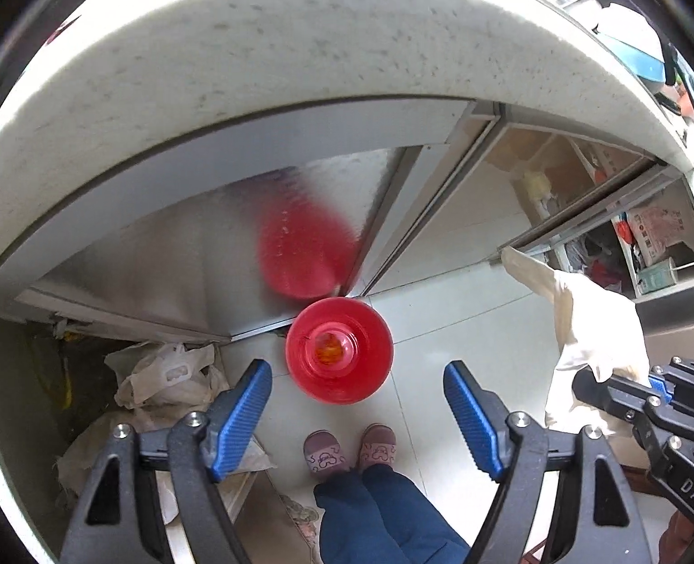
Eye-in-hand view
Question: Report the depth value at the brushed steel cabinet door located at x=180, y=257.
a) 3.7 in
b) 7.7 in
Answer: b

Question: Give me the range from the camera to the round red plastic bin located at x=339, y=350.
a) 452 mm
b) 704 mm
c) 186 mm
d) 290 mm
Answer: b

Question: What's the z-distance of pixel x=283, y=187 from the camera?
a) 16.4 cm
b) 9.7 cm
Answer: a

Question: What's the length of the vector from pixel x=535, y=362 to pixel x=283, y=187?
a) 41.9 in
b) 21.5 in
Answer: a

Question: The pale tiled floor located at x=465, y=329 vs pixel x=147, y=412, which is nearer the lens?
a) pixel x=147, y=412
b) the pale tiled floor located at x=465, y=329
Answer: a

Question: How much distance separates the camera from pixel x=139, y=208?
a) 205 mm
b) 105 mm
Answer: b

